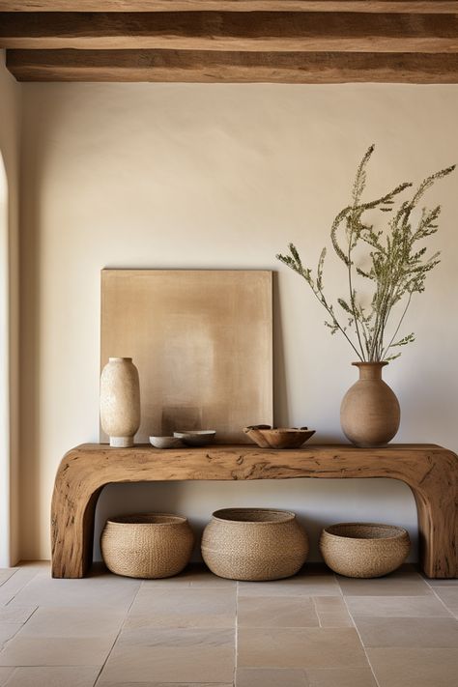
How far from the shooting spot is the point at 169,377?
4930 millimetres

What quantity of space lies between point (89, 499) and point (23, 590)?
1.85ft

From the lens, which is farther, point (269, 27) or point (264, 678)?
point (269, 27)

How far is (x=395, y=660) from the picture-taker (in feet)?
10.7

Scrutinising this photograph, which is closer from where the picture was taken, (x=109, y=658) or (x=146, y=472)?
(x=109, y=658)

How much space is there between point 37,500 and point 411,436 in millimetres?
2258

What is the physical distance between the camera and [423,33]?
14.0ft

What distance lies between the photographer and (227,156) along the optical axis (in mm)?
5020

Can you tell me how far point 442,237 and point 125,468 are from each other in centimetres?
232

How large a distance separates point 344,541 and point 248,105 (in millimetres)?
2610

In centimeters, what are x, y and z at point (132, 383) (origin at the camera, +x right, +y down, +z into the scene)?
(-53, 22, 460)

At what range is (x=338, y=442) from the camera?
16.3 feet

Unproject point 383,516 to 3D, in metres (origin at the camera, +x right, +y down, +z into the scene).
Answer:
(0.92, 1.03, 4.96)

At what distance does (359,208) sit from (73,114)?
1.81 m

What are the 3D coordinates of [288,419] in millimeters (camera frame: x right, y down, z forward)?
(355, 456, 4973)

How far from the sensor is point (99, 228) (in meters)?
5.01

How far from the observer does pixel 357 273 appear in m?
4.98

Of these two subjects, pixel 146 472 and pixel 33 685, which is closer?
pixel 33 685

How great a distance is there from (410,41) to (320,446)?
2235 millimetres

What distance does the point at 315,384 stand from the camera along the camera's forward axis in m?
4.98

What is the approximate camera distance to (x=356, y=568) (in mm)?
4461
